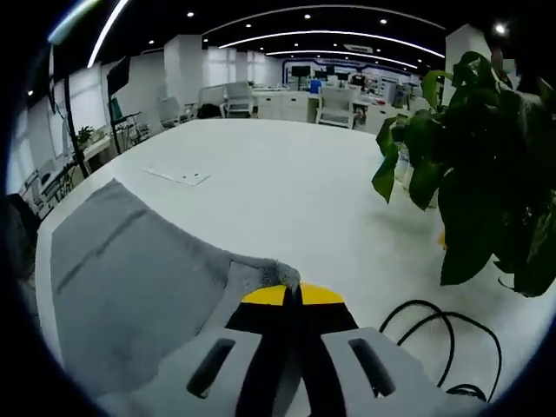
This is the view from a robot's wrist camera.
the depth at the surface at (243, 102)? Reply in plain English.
Looking through the camera, the surface at (243, 102) is about 101 inches away.
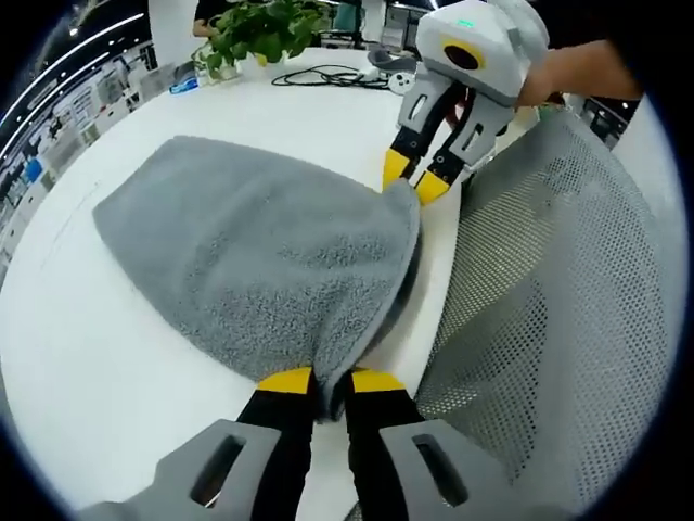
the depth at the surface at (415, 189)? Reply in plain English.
Looking through the camera, the surface at (415, 189) is about 7 inches away.
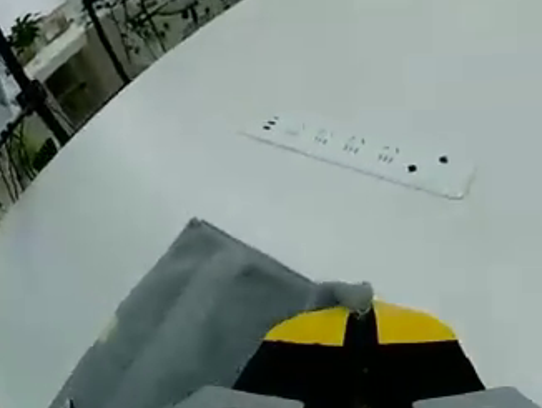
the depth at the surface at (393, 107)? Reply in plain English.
Looking through the camera, the surface at (393, 107) is about 16 inches away.
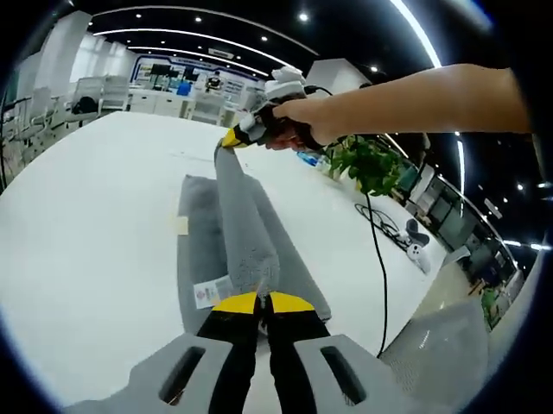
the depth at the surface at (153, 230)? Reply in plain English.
Looking through the camera, the surface at (153, 230) is about 9 inches away.
